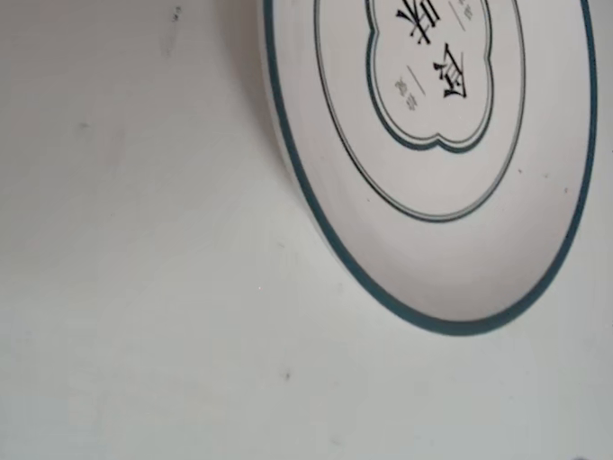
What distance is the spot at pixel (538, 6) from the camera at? 25.7 cm
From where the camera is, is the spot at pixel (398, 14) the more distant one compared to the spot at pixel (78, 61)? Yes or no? yes
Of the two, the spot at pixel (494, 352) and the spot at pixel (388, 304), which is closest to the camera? the spot at pixel (388, 304)
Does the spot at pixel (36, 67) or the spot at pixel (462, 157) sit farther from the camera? the spot at pixel (462, 157)
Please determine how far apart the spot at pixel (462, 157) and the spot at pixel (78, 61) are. 14.9 cm
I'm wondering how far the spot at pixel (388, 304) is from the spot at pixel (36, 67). 11.4 cm
